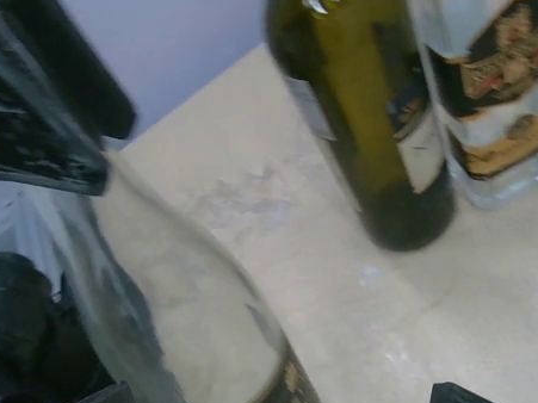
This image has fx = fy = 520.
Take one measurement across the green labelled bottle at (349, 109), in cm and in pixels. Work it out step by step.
True size ≈ 6.8 cm
Endpoints: (307, 121), (428, 88)
Size in the image = √((428 - 307)² + (121 - 88)²) = 125 px
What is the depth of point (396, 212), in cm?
34.5
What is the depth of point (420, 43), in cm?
26.6
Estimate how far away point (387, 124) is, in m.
0.278
